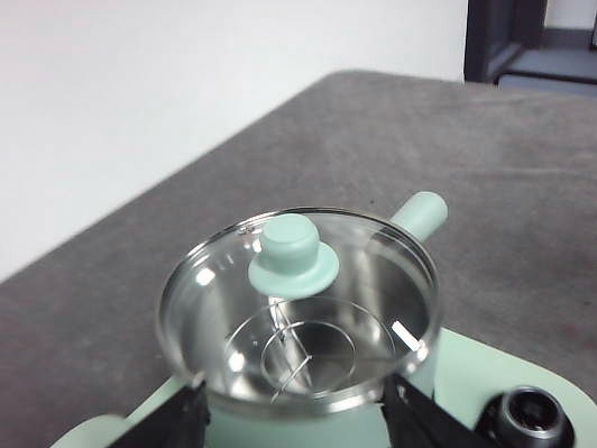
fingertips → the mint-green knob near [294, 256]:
0.137 m
